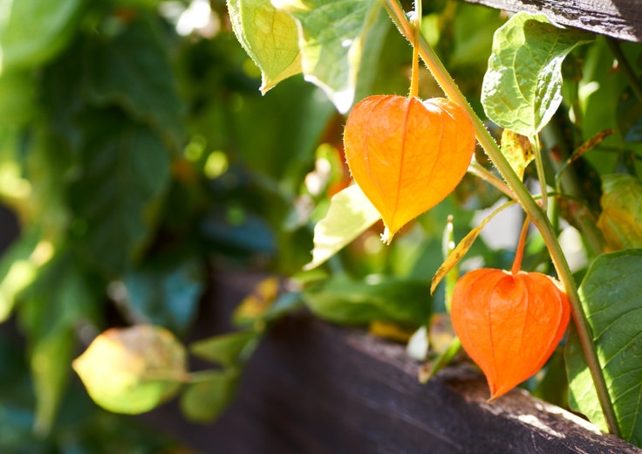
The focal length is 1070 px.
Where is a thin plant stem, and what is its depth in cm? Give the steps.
Location: (540, 170)
Edge pixels: (535, 134), (546, 210)
Size in pixels = sqrt((546 - 535)^2 + (210 - 134)^2) = 77 px
Real size: about 3.0 cm
Depth = focal length * real size / size in pixels = 1070 * 3.0 / 77 = 41.7 cm
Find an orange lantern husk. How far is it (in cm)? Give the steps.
Location: (406, 153)
Edge pixels: (372, 202), (447, 100)
Size in pixels = sqrt((447 - 372)^2 + (202 - 100)^2) = 127 px
Real size: about 4.5 cm
Depth = focal length * real size / size in pixels = 1070 * 4.5 / 127 = 37.9 cm
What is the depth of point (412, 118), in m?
0.38
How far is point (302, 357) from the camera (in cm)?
62.8
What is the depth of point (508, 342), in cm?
40.7
